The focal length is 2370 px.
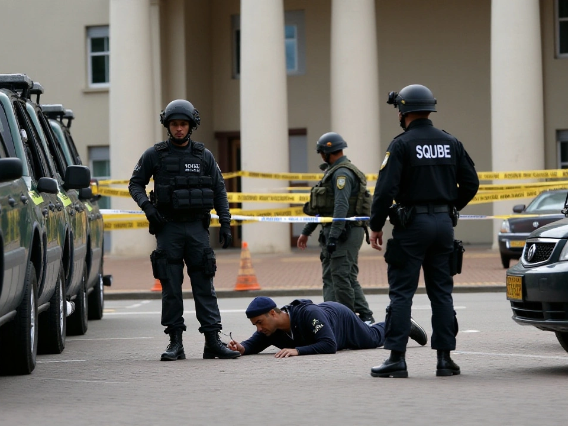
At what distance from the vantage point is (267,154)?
54093mm

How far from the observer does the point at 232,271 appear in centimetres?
4621

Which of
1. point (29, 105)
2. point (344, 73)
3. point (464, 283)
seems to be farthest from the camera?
point (344, 73)

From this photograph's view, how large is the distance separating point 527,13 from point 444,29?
398 inches

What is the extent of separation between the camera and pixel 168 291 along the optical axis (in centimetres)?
1839

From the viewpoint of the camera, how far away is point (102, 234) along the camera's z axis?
89.4ft

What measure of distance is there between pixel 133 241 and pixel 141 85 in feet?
14.3

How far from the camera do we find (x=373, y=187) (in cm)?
5257

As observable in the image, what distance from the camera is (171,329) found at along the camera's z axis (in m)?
18.3

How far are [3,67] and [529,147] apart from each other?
58.6 ft

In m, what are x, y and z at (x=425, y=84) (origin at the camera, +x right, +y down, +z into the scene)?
(3.69, -3.35, 61.83)

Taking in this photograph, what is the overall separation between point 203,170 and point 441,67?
4437cm

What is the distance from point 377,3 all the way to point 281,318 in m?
46.1

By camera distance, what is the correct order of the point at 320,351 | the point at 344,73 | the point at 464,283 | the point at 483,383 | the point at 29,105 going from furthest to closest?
the point at 344,73, the point at 464,283, the point at 29,105, the point at 320,351, the point at 483,383

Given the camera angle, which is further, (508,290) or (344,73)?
(344,73)

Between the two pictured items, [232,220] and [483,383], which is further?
[232,220]

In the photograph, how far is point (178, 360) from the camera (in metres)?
18.4

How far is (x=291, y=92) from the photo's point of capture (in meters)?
64.0

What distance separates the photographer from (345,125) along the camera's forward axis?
54.5m

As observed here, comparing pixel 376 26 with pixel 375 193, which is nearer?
pixel 375 193

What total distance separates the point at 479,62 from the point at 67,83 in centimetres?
1105

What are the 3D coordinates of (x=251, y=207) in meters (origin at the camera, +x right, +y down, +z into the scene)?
(-0.75, -0.12, 54.22)

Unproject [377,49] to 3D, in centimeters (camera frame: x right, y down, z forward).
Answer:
(240, -422, 6104)
